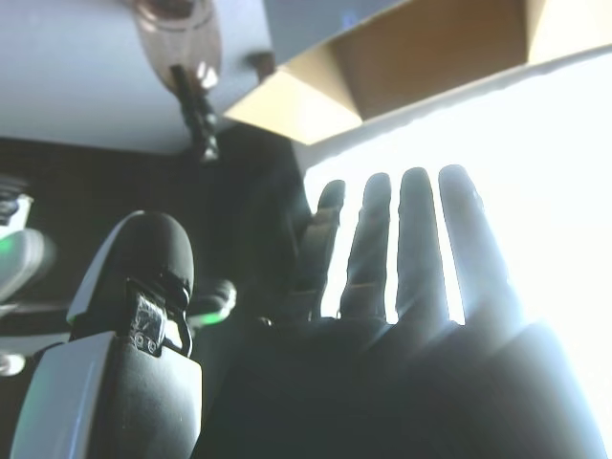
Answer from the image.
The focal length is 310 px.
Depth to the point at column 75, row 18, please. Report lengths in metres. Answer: Roughly 0.24 m.
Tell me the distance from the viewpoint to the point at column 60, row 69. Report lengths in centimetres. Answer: The camera is 29 cm from the point at column 60, row 69.
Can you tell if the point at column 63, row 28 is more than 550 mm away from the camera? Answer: No.
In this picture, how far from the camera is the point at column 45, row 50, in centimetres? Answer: About 26 cm.
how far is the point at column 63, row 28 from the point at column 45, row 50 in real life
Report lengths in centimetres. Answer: They're about 4 cm apart.
